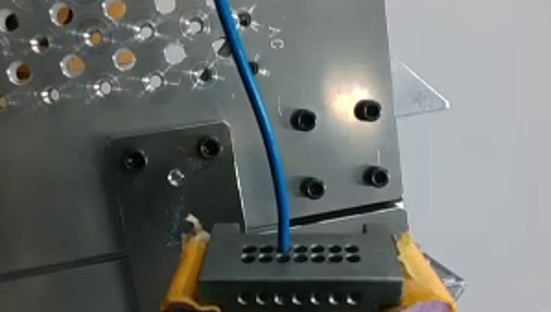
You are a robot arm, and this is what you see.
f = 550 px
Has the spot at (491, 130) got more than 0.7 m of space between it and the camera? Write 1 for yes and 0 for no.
0
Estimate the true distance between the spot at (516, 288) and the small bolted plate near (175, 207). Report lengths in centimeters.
Somewhere around 20.7 cm.
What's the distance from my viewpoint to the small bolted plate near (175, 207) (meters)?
About 0.233 m.
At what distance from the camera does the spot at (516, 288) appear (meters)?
Somewhere near 0.316 m.
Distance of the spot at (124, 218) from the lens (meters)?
Maybe 0.231 m.
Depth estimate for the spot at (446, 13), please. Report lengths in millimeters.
276 mm.
